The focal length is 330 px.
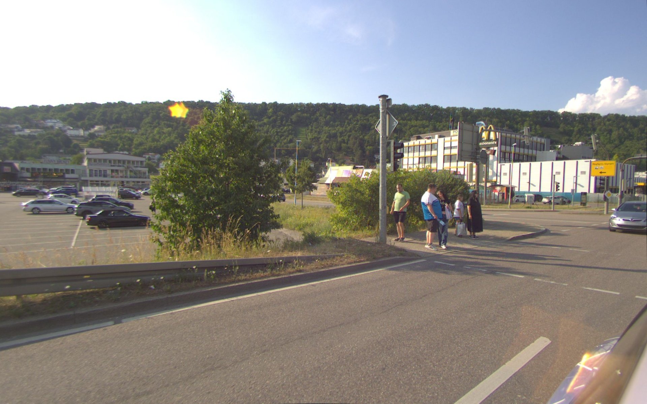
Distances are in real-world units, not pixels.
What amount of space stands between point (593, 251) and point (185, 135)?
11814mm

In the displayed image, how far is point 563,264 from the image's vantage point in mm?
7445

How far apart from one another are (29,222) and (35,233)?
7.97 m

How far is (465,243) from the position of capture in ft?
33.8

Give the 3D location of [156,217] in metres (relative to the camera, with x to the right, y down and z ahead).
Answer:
(-4.59, 0.52, 9.43)

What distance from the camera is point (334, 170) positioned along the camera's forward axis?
76.2 m

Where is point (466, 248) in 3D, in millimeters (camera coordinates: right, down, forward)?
(4291, 1400, 9721)

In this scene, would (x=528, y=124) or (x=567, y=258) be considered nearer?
(x=567, y=258)

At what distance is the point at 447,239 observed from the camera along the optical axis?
9.74 m

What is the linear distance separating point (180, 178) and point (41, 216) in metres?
31.6

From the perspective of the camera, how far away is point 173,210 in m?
10.7

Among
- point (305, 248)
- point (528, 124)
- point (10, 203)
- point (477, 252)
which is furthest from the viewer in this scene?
point (10, 203)

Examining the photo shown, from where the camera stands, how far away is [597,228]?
54.2 ft

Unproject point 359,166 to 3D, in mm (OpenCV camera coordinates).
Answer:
(1456, -1109, 12189)

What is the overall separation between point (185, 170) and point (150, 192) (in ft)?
4.49

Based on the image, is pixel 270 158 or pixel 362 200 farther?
pixel 362 200

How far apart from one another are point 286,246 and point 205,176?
321 centimetres

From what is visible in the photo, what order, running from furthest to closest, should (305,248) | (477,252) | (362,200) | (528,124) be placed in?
1. (528,124)
2. (362,200)
3. (477,252)
4. (305,248)

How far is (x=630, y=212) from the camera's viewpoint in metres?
15.3

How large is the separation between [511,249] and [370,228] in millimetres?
4407

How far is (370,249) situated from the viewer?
26.4 ft

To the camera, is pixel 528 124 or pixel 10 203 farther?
pixel 10 203

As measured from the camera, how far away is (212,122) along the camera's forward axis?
9.07m
